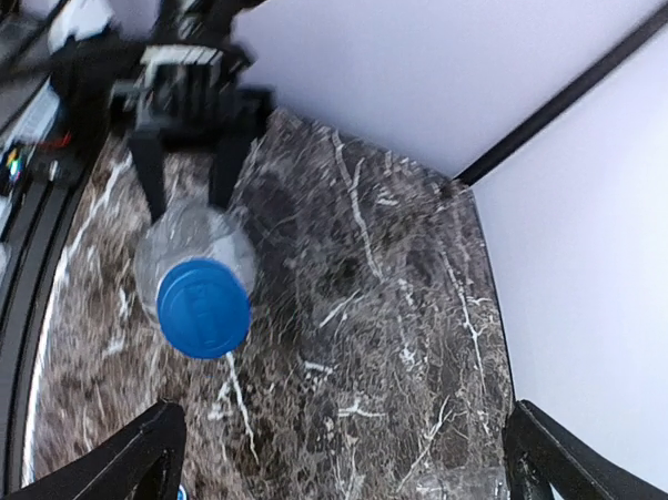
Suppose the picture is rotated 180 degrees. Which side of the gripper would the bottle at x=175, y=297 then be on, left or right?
right

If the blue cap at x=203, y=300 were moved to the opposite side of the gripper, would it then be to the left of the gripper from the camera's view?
no

